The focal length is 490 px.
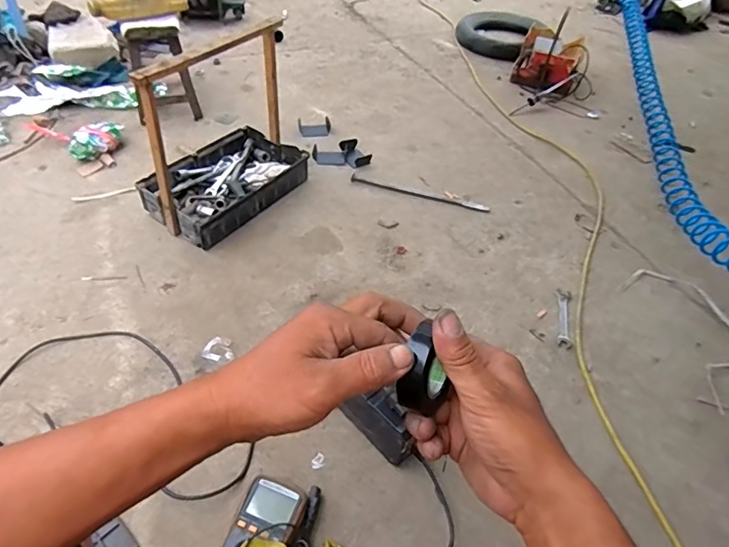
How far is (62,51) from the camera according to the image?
129.3 cm

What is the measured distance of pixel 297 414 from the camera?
281 millimetres

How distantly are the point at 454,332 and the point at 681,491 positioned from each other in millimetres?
692

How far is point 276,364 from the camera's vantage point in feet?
0.93

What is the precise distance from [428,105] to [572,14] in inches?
31.22

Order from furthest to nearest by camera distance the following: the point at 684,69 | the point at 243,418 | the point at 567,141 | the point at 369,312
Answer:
the point at 684,69 > the point at 567,141 > the point at 369,312 > the point at 243,418

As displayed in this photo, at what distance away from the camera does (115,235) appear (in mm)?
1002

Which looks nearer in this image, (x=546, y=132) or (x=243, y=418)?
(x=243, y=418)

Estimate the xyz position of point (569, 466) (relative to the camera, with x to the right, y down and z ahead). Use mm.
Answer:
(120, 113, 288)

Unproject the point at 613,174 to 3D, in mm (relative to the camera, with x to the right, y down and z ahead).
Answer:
(618, -245, 1227)

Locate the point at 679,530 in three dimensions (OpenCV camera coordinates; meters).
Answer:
(0.467, 0.382, 0.732)

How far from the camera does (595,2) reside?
1858 millimetres

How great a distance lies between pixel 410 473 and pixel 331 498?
127 millimetres

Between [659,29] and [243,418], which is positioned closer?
[243,418]

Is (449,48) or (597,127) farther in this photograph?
(449,48)

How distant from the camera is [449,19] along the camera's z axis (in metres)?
1.77

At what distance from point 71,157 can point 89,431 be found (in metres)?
1.04

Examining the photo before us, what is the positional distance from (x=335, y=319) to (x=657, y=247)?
101.9 cm

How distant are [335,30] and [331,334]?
5.287ft

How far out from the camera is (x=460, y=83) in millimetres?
1491

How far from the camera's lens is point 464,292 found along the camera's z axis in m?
0.99

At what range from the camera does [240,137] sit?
1.15 m

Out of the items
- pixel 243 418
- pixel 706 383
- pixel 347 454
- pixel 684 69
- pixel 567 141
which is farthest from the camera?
pixel 684 69
